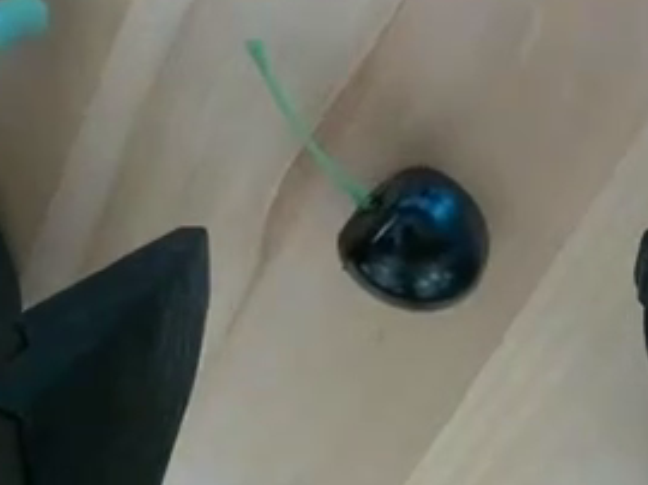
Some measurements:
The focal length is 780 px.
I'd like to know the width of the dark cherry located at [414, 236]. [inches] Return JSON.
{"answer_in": 0.9}
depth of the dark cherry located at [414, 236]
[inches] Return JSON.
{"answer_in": 5.0}
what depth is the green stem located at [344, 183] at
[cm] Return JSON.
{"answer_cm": 14.3}
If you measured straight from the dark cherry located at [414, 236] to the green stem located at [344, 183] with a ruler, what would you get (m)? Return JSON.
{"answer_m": 0.021}
